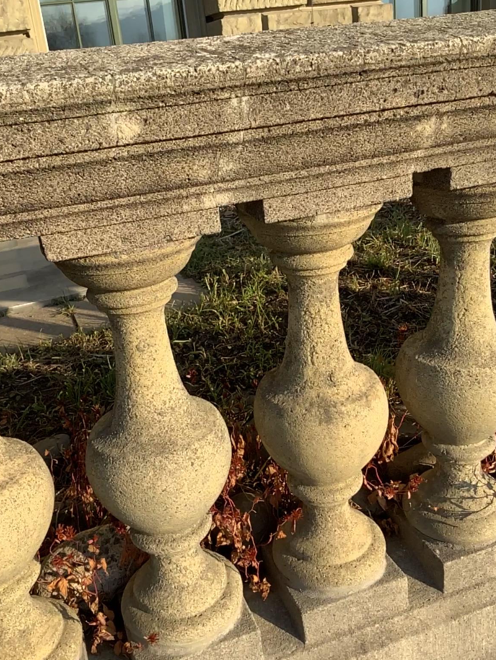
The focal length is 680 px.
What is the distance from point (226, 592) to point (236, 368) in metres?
0.78

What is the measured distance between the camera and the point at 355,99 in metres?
0.71

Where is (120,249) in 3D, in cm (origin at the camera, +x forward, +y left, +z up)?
(77, 14, 9)

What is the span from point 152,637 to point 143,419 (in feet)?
1.17

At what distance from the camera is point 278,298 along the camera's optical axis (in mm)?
2061

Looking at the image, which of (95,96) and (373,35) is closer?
(95,96)

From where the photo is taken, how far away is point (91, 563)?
110 cm

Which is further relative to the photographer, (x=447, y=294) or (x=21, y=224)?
(x=447, y=294)

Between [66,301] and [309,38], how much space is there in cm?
182

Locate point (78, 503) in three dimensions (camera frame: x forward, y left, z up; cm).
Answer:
(114, 28, -29)

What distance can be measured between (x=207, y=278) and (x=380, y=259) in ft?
1.91

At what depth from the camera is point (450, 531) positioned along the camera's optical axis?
3.75 ft

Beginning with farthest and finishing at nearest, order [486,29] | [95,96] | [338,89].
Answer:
[486,29] > [338,89] > [95,96]

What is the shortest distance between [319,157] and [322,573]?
0.66 m

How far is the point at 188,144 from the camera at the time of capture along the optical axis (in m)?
0.69

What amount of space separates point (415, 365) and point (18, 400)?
3.43ft

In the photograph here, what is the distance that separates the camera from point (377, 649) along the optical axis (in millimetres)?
1104

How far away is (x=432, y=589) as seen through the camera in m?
1.14

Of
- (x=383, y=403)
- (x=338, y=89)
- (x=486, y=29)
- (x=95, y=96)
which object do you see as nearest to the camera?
(x=95, y=96)

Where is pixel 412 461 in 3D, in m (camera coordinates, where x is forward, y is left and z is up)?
(1.27, -0.31, -0.24)

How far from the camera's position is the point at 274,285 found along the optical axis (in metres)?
2.16

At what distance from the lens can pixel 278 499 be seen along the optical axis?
1226 mm
